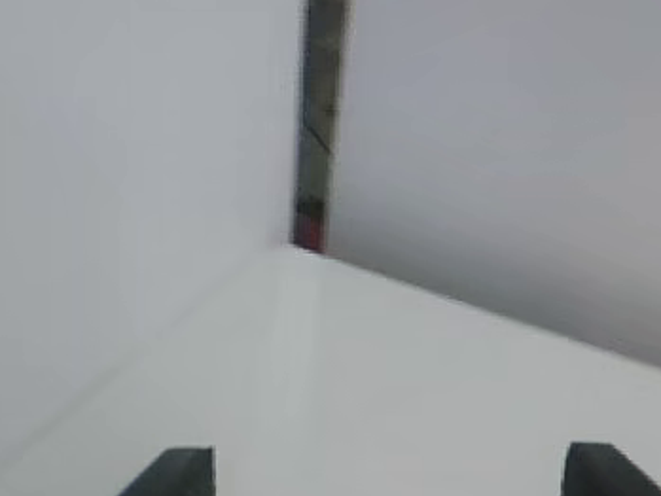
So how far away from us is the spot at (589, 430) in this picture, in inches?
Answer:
23.0 inches
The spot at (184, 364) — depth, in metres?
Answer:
0.608 metres
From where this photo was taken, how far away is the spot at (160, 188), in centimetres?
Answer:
58.4 centimetres
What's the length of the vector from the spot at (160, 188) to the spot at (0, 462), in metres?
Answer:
0.176 metres
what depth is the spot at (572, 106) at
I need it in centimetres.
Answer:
68.0 centimetres
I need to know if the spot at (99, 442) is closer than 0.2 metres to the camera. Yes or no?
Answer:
no
